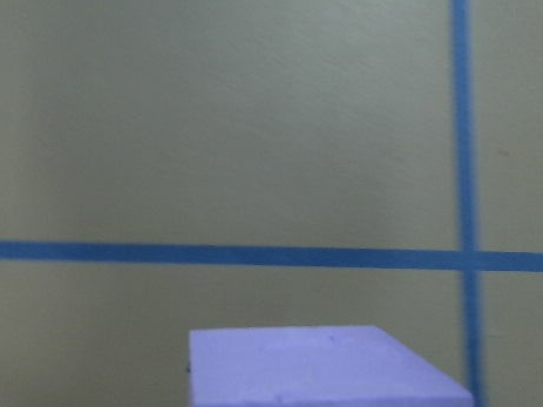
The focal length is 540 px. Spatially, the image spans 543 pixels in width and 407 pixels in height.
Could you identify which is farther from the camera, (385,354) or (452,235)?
(452,235)

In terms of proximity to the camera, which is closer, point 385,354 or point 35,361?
point 385,354

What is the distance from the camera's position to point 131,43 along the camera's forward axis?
307 millimetres

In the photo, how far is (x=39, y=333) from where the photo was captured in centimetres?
28.6

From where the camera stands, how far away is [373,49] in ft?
1.009

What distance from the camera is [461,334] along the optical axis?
0.291 metres

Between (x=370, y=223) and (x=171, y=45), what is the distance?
150 millimetres

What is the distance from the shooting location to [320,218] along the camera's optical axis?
298 mm

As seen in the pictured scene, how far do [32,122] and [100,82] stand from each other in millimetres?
43

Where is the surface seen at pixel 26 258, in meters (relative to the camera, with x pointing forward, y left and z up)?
(0.290, 0.132, -0.030)

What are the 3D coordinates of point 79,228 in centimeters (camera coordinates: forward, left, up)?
(29.4, 10.5, -1.3)

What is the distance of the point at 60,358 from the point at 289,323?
0.402ft

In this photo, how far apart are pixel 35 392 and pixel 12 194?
0.107 meters

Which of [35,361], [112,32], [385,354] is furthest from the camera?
[112,32]

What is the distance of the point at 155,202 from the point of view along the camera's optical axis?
0.978ft

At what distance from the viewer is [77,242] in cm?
29.2

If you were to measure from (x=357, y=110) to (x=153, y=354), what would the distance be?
0.174m

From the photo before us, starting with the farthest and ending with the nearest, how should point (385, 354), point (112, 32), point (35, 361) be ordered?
1. point (112, 32)
2. point (35, 361)
3. point (385, 354)

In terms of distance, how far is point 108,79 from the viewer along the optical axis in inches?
11.99

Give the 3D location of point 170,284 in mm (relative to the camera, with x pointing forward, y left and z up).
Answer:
(293, 55, -44)

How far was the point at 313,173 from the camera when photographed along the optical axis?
0.985 ft

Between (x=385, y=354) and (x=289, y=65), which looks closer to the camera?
(x=385, y=354)

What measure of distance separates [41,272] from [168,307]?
0.071 m
